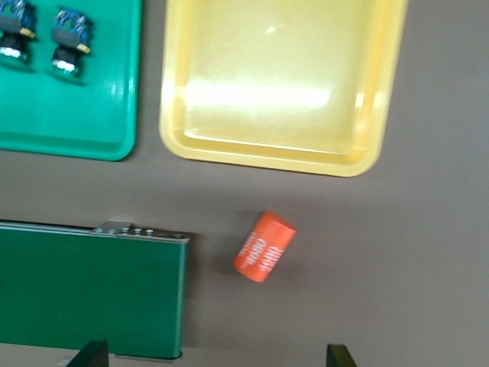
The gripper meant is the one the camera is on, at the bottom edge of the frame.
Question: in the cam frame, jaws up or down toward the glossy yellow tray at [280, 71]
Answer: Up.

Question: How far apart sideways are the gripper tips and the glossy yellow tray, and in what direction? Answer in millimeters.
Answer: Right 56 millimeters.

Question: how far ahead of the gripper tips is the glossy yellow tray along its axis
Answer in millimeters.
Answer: Approx. 315 millimeters.

